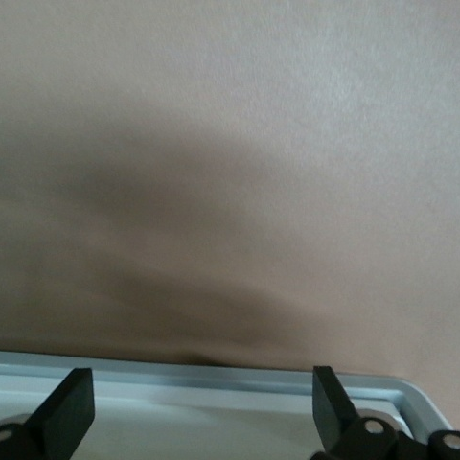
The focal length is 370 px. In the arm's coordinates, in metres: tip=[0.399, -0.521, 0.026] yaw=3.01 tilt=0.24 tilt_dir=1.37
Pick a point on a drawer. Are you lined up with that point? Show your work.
Drawer: pixel (207, 413)
Spot straight below the gripper: (210, 336)
Error right in the picture ≈ 0.000 m
Error up in the picture ≈ -0.027 m
Picture right, in the arm's axes = (cos(yaw), sin(yaw)) = (cos(3.01), sin(3.01)) = (-0.991, 0.131)
Picture up, in the arm's axes = (-sin(yaw), cos(yaw)) = (-0.131, -0.991)
Move = error right * picture right + error up * picture up = 0.000 * (-0.991, 0.131) + (-0.027) * (-0.131, -0.991) = (0.004, 0.027) m
Goal = tip + move = (0.399, -0.521) + (0.004, 0.027) = (0.403, -0.494) m
Length of the move = sqrt(0.004^2 + 0.027^2) = 0.027 m
Lined up (within 0.02 m)? 0.027 >= 0.02, so no
